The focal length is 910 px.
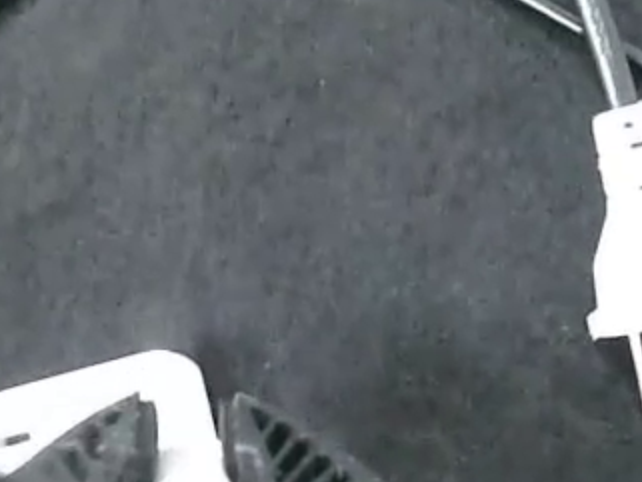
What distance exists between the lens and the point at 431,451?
0.162m

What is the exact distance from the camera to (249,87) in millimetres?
178

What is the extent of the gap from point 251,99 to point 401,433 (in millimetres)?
69

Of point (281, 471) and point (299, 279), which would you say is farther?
point (299, 279)

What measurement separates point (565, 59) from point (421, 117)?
1.11 inches

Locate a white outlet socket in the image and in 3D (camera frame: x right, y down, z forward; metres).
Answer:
(65,407), at (-0.046, 0.030, 0.158)

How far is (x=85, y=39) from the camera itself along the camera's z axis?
181 millimetres

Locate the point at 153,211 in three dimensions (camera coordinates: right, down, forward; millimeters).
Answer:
(-32, -6, 174)

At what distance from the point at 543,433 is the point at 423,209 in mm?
46

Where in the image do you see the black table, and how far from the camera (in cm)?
[221,139], 17.6 cm

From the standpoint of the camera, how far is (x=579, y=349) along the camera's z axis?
164mm

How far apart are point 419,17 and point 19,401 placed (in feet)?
0.342

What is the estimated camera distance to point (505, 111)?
0.174 m

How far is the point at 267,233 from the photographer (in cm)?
17.2

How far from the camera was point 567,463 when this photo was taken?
16.0cm

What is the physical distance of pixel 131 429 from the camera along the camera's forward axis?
0.116 metres

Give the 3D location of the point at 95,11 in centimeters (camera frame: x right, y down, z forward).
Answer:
(-4.5, -4.6, 18.2)

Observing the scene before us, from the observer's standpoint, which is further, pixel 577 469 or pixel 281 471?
pixel 577 469
